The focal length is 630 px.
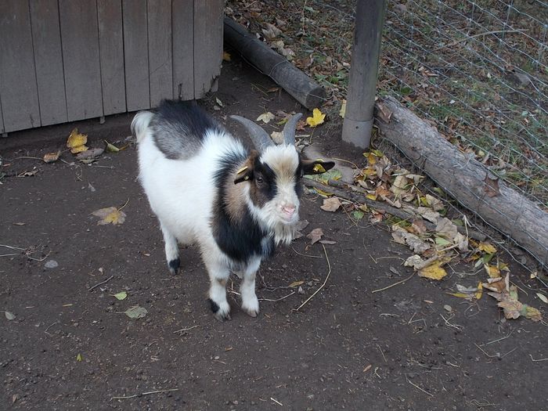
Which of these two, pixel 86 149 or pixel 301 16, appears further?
pixel 301 16

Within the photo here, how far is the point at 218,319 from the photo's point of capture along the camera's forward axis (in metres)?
3.88

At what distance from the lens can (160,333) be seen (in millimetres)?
3752

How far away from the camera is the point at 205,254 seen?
373cm

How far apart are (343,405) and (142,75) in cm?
361

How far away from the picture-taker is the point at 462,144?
5457mm

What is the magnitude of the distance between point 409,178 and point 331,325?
5.88 feet

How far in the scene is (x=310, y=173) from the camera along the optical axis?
11.4 feet

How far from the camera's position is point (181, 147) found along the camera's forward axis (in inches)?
153

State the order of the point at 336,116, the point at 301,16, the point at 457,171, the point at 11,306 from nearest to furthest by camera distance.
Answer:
the point at 11,306 < the point at 457,171 < the point at 336,116 < the point at 301,16

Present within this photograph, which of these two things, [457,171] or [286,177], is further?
[457,171]

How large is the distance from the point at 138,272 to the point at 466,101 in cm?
356

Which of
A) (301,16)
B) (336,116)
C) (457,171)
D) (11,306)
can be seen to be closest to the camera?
(11,306)

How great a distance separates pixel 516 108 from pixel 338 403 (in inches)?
149

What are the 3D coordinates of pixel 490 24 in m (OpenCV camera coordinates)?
(2.43, -2.03, 7.07)

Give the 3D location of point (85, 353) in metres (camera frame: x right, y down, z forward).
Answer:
(-1.07, 0.84, 3.57)

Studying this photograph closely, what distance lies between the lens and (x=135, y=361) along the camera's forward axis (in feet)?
11.6

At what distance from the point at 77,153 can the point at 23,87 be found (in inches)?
27.4

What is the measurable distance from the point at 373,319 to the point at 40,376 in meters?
1.99

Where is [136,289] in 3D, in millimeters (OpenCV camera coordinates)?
(-890, 543, 4090)

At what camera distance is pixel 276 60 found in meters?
6.48

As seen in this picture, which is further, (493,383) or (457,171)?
(457,171)

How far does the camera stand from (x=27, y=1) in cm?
495
